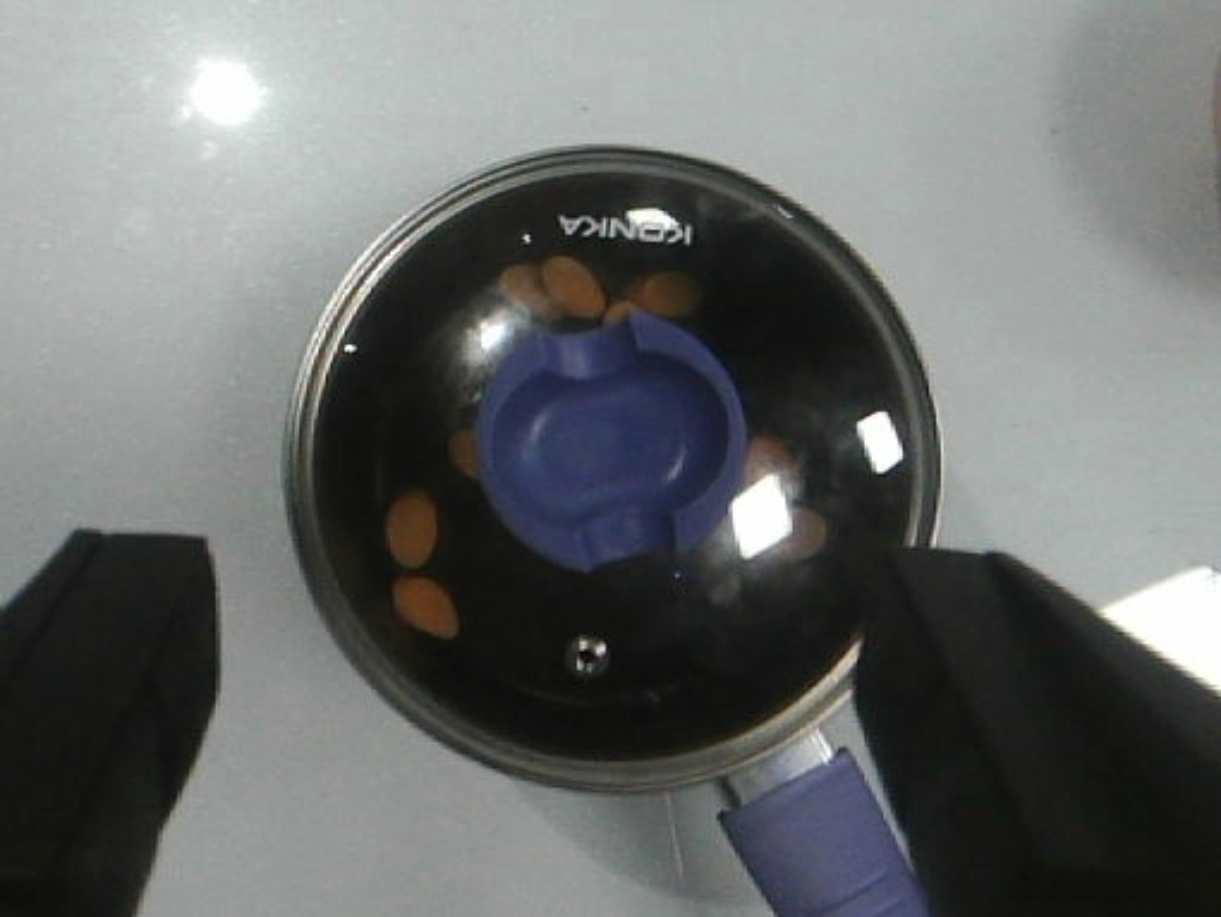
- the lid located at (x=611, y=389) physical width: 156 mm.
- the lid located at (x=611, y=389) depth estimate: 267 mm.
